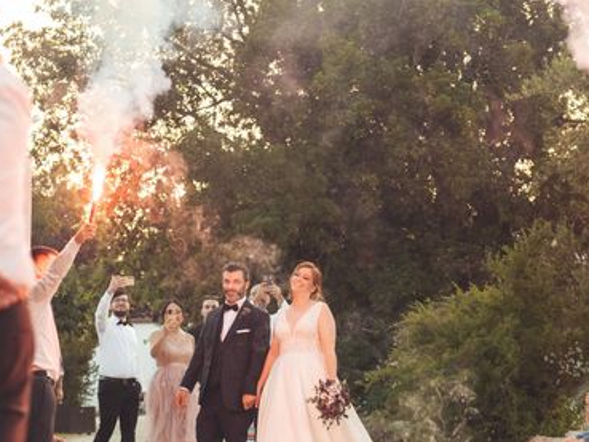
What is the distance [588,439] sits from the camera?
647 inches

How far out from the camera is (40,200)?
51.3 metres

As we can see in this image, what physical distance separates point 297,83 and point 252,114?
1.31m

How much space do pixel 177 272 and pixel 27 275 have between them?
32.5m

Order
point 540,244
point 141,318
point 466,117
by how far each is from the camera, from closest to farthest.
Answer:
1. point 540,244
2. point 466,117
3. point 141,318

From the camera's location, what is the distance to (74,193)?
1561 inches

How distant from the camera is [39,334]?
1190cm

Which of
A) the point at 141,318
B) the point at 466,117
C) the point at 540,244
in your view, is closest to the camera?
the point at 540,244

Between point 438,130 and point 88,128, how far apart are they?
7012 mm

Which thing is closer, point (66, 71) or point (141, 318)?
point (66, 71)

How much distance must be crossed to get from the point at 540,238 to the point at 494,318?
1.24 meters

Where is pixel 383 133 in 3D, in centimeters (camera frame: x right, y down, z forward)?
(179, -175, 3529)

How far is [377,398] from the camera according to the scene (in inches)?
1170

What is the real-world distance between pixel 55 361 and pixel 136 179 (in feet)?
85.3

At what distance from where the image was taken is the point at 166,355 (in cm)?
2043

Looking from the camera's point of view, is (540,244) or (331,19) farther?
(331,19)

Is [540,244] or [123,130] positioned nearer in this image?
[540,244]

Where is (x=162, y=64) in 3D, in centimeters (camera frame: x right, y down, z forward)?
(-293, -346, 3903)

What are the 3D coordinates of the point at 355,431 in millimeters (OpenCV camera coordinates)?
(518, 1799, 15113)

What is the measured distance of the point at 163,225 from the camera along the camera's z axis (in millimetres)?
37257

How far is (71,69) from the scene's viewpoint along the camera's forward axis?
1525 inches

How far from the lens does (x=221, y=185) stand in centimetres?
3622

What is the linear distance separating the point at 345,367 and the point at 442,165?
4.48 meters
